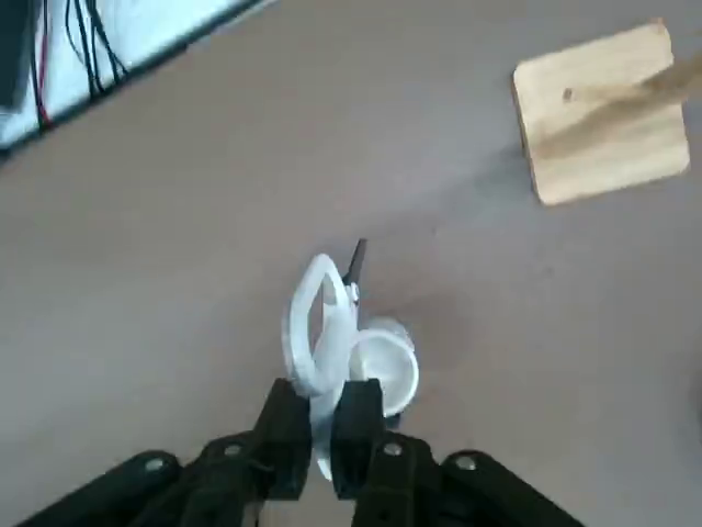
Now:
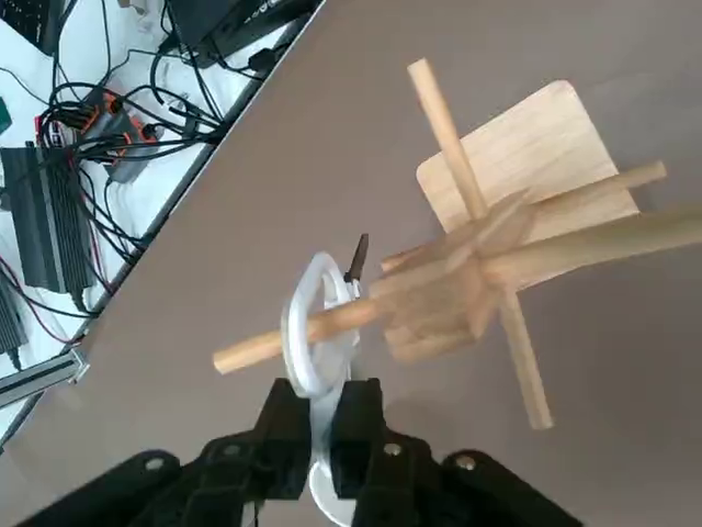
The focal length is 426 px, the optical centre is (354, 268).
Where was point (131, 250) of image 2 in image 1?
[104, 76]
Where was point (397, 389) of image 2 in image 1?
[425, 284]
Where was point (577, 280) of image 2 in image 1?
[621, 198]
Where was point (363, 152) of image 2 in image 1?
[461, 38]
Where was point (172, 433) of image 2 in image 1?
[91, 323]
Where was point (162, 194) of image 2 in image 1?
[184, 21]
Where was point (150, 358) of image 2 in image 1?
[89, 221]
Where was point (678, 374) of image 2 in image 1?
[675, 288]
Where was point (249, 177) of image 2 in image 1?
[319, 29]
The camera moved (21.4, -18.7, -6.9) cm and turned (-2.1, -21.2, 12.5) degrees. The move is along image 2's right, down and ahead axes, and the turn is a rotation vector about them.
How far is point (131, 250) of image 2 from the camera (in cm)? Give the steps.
In image 1: (104, 76)
Lens distortion: small
Corrected for the turn = (104, 76) rotated by (2.1, 21.2, -12.5) degrees = (251, 121)
Parallax in y = 121 - 250 = -129 px
Pixels from centre = 121 - 268 = -147 px
Depth = (focal length * move down - pixels from centre * move ahead) / parallax = (426 * (-18.7) - (-147) * (-6.9)) / (-129) = (-7966.2 - 1014.3) / (-129) = -8980.5 / (-129) = 69.6 cm
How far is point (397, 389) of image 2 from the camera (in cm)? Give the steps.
In image 1: (425, 284)
Lens distortion: small
Corrected for the turn = (425, 284) rotated by (2.1, 21.2, -12.5) degrees = (606, 232)
Parallax in x = 606 - 397 = 209 px
Pixels from centre = 606 - 354 = 252 px
Depth = (focal length * move right - pixels from centre * move ahead) / parallax = (426 * 21.4 - 252 * (-6.9)) / 209 = (9116.4 - (-1738.8)) / 209 = 10855.2 / 209 = 51.9 cm
